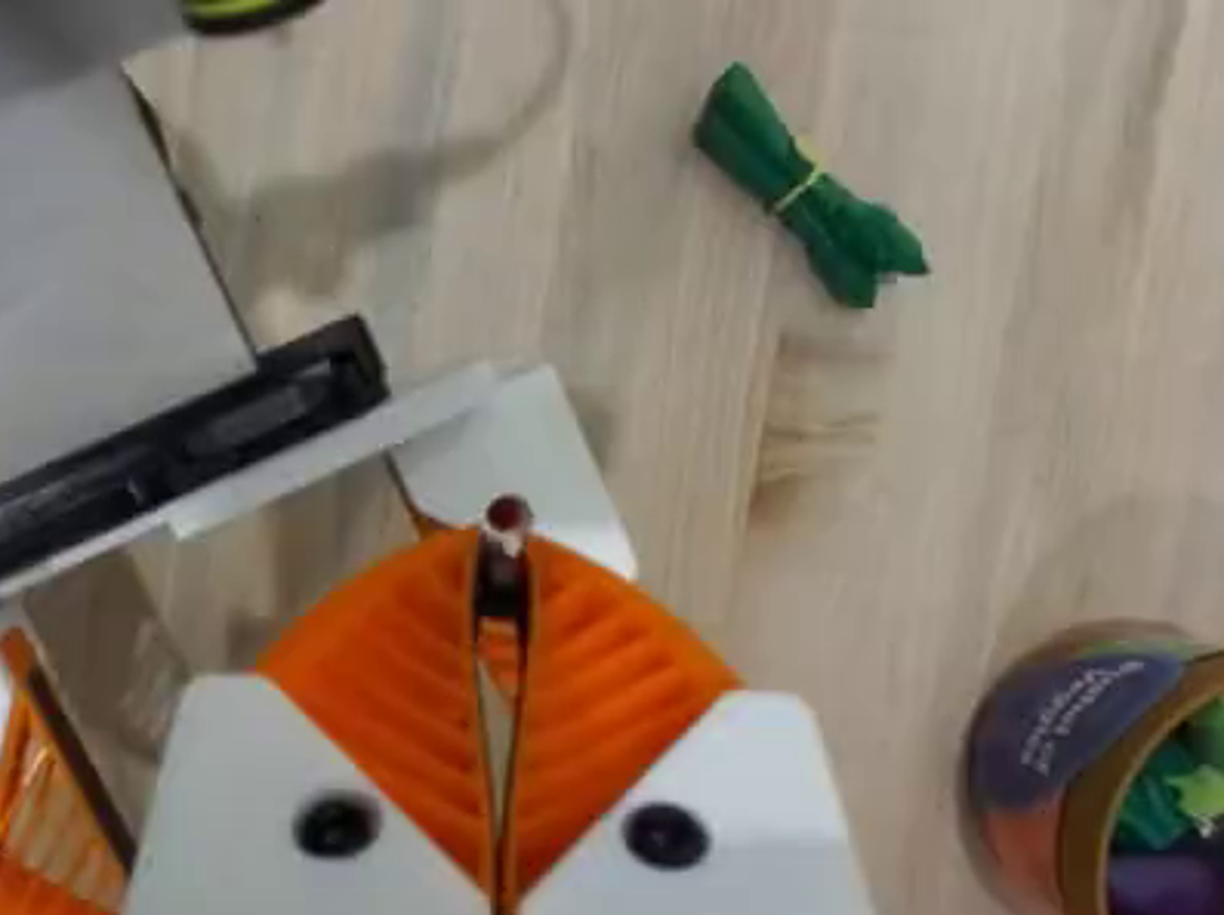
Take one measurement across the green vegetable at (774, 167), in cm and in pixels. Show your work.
Real size ≈ 9.4 cm
Endpoints: (707, 100), (886, 279)
Size in the image = √((886 - 707)² + (279 - 100)²) = 253 px
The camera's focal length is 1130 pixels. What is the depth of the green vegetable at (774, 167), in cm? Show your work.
Depth = focal length · real size / size in the image = 1130 · 9.4 / 253 = 42.0 cm
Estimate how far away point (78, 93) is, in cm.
14.6
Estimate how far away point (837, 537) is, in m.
0.449
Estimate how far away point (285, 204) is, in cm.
40.7
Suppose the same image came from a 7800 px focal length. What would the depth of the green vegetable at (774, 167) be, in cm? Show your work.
Depth = focal length · real size / size in the image = 7800 · 9.4 / 253 = 289.8 cm
